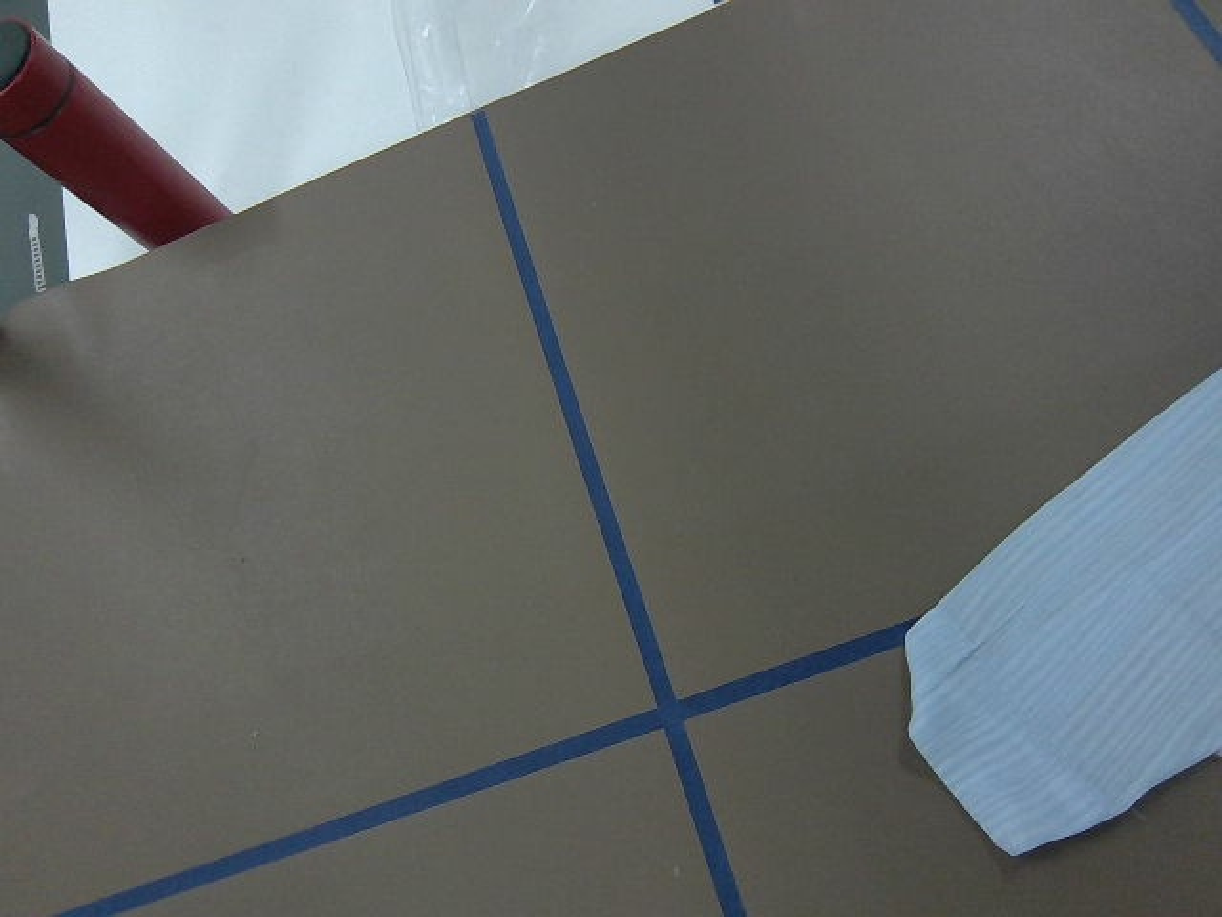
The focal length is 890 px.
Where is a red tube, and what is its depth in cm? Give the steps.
Position in the image: (62, 123)
Endpoints: (62, 182), (124, 115)
Apparent size = √((124 − 62)² + (182 − 115)²) = 91 px
Real size ≈ 5.9 cm
Distance = focal length × real size ÷ apparent size = 890 × 5.9 ÷ 91 = 57.7 cm
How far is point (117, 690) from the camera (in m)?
0.510
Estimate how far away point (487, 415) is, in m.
0.511
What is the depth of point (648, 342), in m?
0.502
